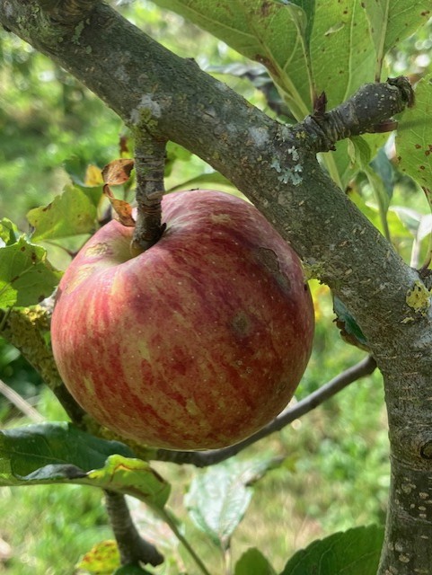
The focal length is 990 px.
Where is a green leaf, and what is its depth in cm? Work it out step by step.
Pixel: (223, 497)
Opposite edges: (201, 530), (251, 460)
Size in pixels = √((251 - 201)² + (530 - 460)²) = 86 px
Real size ≈ 3.6 cm
Depth = focal length · real size / size in pixels = 990 · 3.6 / 86 = 41.4 cm
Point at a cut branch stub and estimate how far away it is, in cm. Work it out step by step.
Pixel: (358, 113)
Opposite edges: (297, 132), (412, 90)
Size in pixels = √((412 - 297)² + (132 - 90)²) = 122 px
Real size ≈ 3.1 cm
Depth = focal length · real size / size in pixels = 990 · 3.1 / 122 = 25.2 cm
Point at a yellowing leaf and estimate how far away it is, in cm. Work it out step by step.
Pixel: (101, 559)
Opposite edges: (76, 568), (118, 550)
Size in pixels = √((118 - 76)² + (568 - 550)²) = 46 px
Real size ≈ 1.8 cm
Depth = focal length · real size / size in pixels = 990 · 1.8 / 46 = 38.7 cm
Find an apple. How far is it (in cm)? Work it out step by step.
Pixel: (186, 324)
Opposite edges: (71, 391), (299, 261)
Size in pixels = √((299 - 71)² + (391 - 261)²) = 262 px
Real size ≈ 7.3 cm
Depth = focal length · real size / size in pixels = 990 · 7.3 / 262 = 27.6 cm
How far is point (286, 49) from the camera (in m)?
0.293
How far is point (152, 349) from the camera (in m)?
0.266
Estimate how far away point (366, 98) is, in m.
0.248
